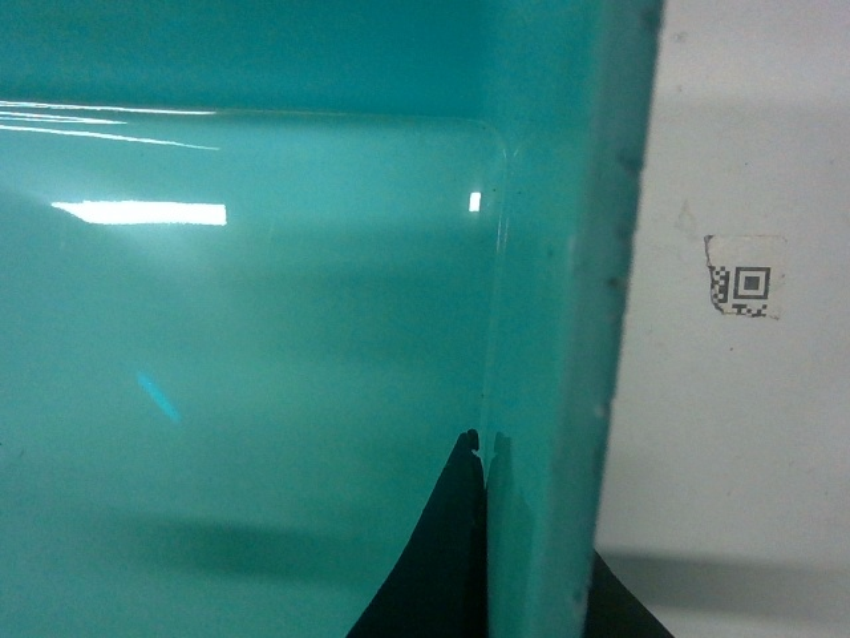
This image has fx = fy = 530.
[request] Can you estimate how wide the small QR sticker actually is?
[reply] A gripper closing on the small QR sticker needs an opening of about 1.7 cm.
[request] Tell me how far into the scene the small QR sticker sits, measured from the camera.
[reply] The depth of the small QR sticker is 12.6 cm.
